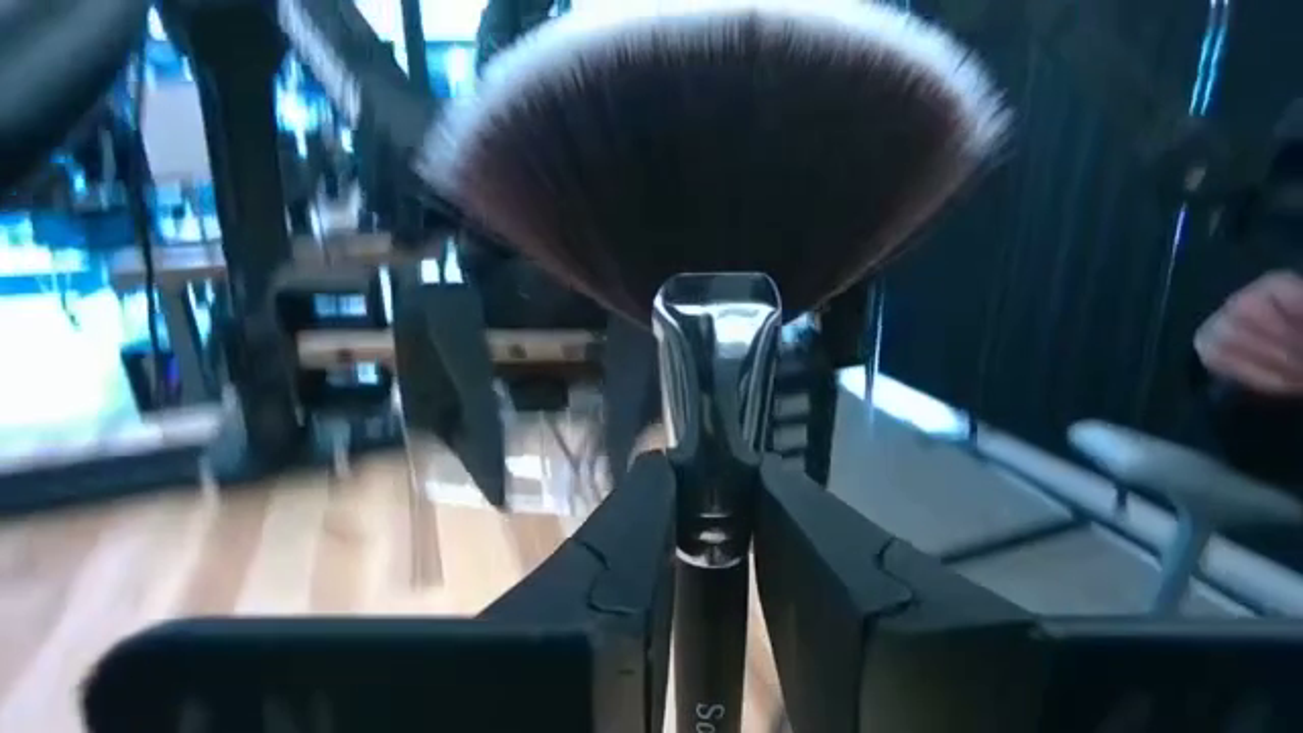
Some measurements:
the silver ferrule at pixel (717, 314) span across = 16 mm
